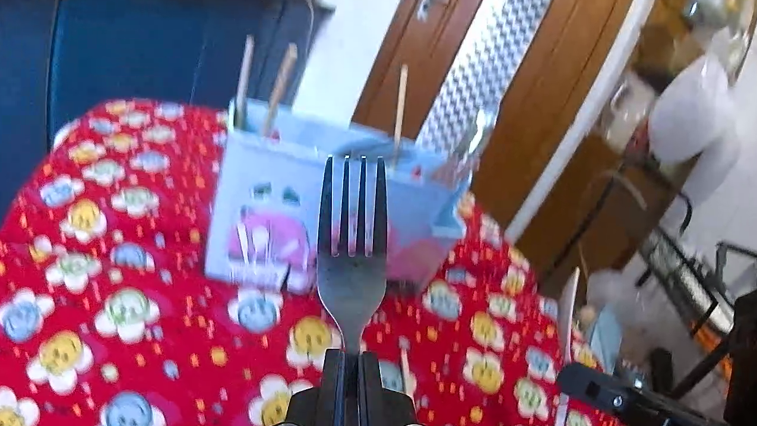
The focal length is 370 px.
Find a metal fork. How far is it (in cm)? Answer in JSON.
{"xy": [351, 283], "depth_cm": 13.7}
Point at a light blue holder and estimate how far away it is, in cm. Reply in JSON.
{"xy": [262, 235], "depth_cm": 22.8}
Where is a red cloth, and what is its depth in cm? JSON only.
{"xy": [51, 382], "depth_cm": 13.9}
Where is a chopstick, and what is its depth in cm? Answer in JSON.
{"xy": [238, 95], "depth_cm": 21.2}
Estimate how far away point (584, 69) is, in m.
1.153
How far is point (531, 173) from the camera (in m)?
1.467
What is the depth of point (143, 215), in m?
0.262
